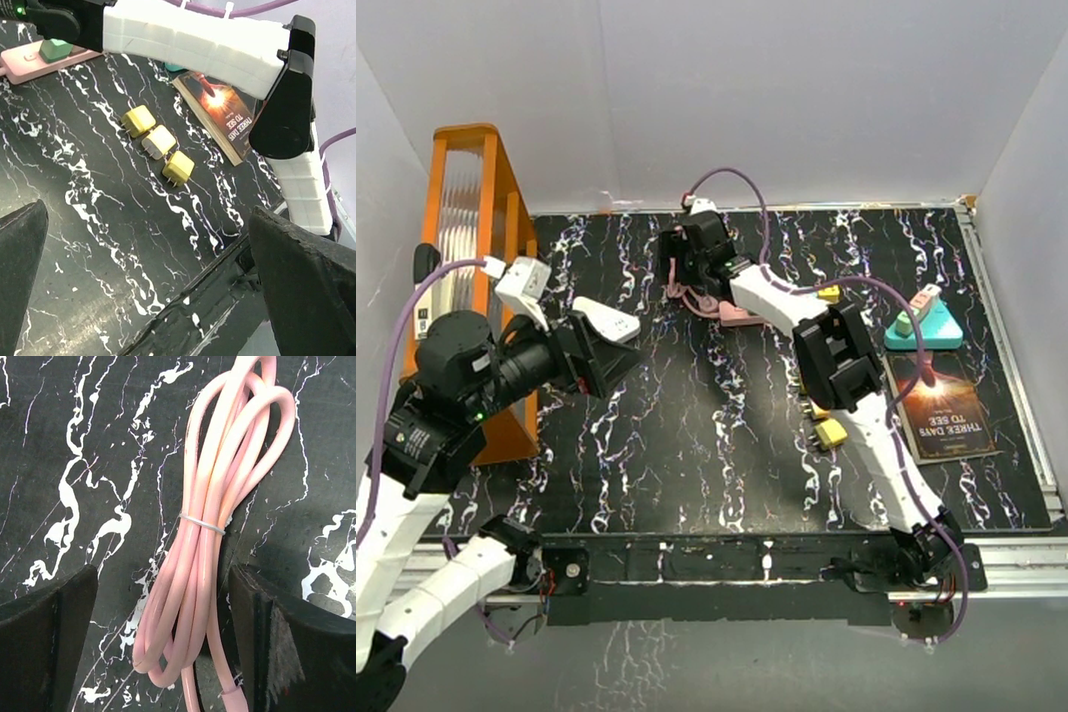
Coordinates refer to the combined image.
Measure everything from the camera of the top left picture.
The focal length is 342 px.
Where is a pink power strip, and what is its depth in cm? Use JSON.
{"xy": [21, 61], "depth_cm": 49.3}
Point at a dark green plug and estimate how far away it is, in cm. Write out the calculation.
Location: (57, 48)
Opposite edges: (39, 51), (71, 51)
Size in pixels = 71 − 39 = 32 px
Physical size ≈ 4.6 cm
Depth = focal length × physical size / size in pixels = 342 × 4.6 / 32 = 49.2 cm
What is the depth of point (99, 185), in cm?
51.2
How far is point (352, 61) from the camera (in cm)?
68.6
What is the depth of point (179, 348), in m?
0.480
